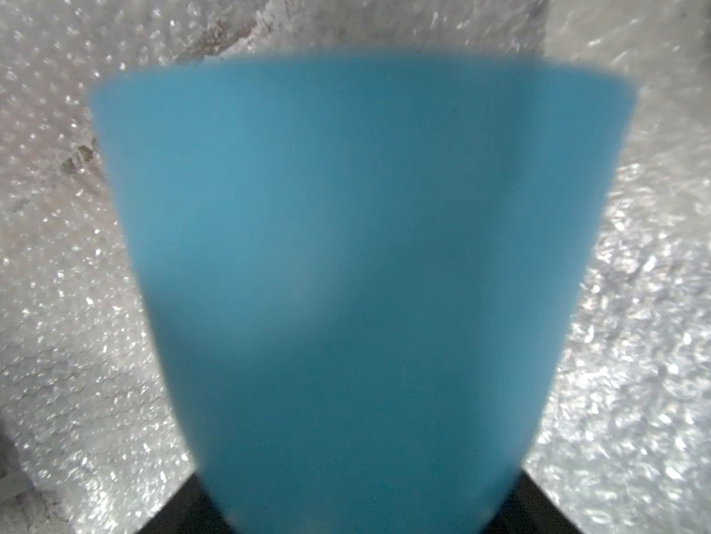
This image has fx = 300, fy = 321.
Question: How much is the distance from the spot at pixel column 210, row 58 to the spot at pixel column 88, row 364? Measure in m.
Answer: 0.169 m

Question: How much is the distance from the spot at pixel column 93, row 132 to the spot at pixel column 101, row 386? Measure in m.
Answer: 0.130 m

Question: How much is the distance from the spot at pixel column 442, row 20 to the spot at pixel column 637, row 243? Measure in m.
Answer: 0.100 m

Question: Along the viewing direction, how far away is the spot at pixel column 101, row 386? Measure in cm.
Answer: 17.9 cm

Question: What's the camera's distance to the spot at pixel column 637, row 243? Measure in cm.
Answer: 10.2 cm

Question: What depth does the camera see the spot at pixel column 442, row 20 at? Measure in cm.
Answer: 10.1 cm

